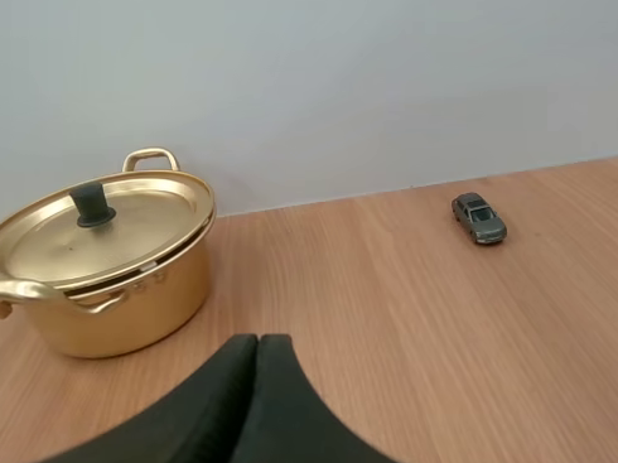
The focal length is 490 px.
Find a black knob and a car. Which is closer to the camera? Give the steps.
Black knob: pixel (87, 197), depth ≈ 34.0 cm
Car: pixel (486, 228), depth ≈ 39.3 cm
Comparison: 34.0 < 39.3
Answer: black knob
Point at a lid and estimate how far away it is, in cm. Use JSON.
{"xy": [101, 228], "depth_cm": 34.3}
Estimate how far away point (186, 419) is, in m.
0.07
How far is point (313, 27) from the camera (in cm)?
42.3
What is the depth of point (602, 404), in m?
0.26
